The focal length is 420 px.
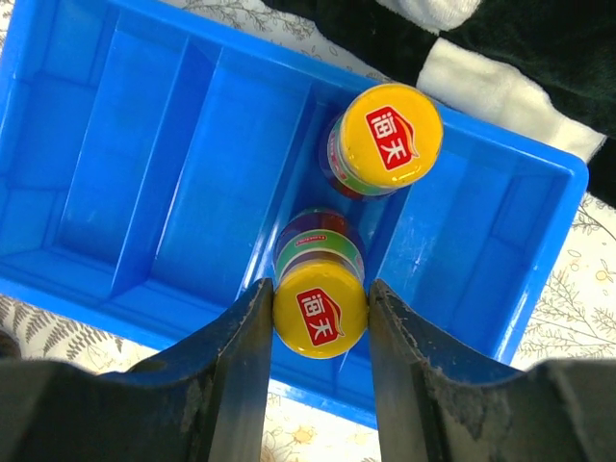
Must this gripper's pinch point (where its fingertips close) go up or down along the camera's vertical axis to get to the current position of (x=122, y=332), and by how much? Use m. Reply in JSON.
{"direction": "down", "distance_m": 0.043}

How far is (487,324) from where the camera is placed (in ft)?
0.88

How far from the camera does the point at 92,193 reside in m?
0.34

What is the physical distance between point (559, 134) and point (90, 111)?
357 millimetres

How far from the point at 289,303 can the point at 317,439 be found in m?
0.27

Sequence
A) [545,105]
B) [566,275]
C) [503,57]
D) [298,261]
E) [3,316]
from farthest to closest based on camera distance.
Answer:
[3,316] → [566,275] → [545,105] → [503,57] → [298,261]

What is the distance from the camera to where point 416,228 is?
32.3 centimetres

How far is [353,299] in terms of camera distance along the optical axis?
0.440 feet

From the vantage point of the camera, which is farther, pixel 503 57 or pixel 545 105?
pixel 545 105

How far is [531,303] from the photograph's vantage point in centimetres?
24.4

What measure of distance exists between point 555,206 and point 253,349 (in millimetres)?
216

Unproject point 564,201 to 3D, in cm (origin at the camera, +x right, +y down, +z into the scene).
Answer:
(15.0, -1.7, 23.6)

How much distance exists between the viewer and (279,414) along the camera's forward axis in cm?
35.4

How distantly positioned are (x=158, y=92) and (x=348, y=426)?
313 mm

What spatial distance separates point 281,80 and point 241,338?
8.92 inches

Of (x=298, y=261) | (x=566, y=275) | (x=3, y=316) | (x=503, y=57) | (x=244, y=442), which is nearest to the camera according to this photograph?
(x=244, y=442)

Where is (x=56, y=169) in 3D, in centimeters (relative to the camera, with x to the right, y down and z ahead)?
(-18.7, -4.5, 31.4)

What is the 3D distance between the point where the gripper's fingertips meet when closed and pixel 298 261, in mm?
13

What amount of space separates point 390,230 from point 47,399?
28.8 centimetres

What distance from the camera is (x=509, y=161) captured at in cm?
26.6

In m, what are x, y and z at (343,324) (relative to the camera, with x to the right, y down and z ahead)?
(0.012, 0.031, 0.136)

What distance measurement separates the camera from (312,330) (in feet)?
0.45

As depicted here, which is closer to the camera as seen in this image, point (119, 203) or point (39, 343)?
point (119, 203)

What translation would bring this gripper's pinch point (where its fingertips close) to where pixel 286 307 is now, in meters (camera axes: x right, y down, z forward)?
(-0.012, 0.005, -0.013)

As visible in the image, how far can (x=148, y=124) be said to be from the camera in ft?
1.08

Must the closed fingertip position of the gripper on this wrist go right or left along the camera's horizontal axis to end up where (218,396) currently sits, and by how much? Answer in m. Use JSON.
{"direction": "left", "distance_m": 0.019}
